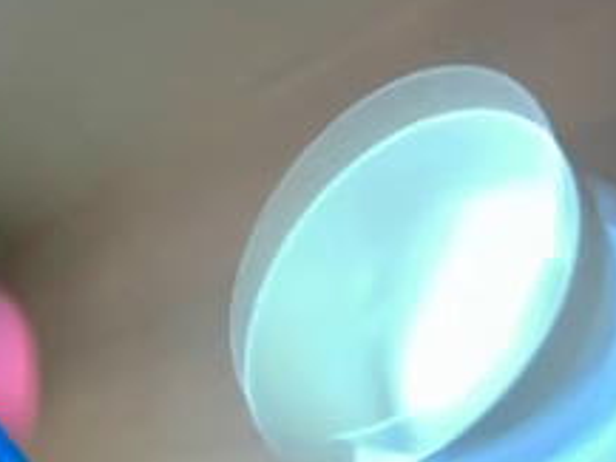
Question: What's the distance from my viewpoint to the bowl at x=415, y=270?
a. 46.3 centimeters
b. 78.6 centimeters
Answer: a. 46.3 centimeters

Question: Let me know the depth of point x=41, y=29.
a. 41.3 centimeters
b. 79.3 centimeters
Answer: b. 79.3 centimeters

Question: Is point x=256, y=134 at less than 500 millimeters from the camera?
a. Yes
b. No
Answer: b. No

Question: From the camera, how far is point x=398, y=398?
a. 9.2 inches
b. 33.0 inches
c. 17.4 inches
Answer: c. 17.4 inches

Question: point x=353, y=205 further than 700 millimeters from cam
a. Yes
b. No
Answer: b. No

